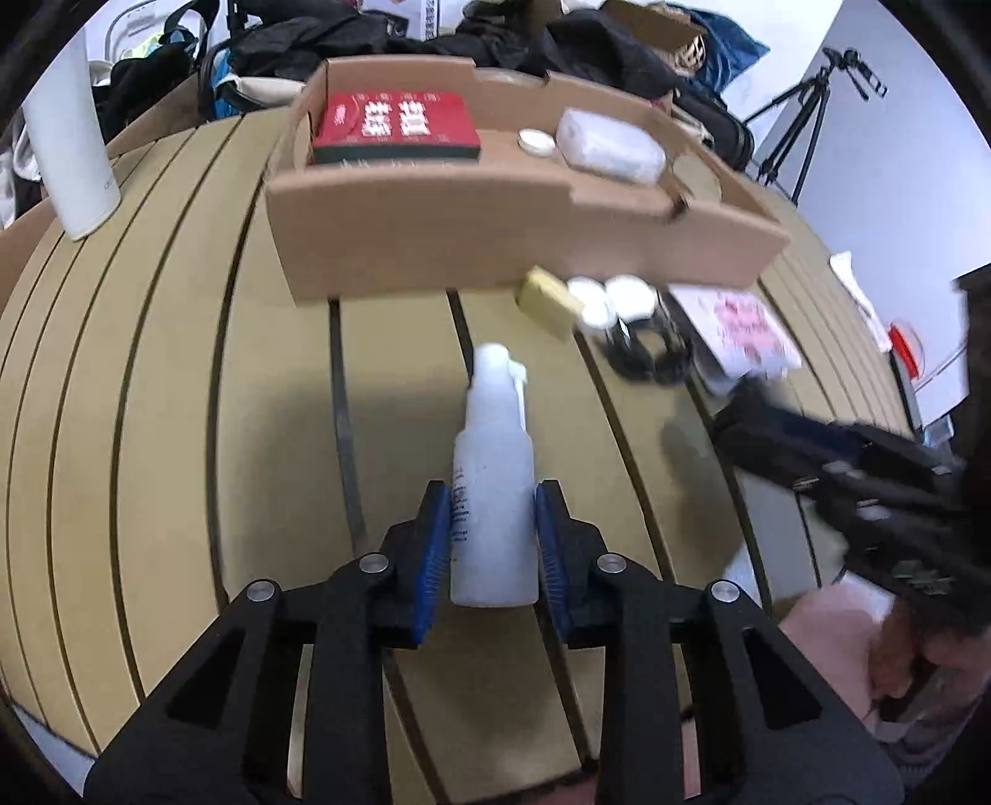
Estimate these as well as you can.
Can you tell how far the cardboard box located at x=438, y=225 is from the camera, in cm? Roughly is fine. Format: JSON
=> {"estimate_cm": 14}
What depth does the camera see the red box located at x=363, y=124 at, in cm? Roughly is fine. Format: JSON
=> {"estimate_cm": 20}
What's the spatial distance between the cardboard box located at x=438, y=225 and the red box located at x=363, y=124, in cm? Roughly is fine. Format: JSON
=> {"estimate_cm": 14}
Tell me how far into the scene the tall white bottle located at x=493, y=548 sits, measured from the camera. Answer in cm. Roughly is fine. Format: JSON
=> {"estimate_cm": 10}
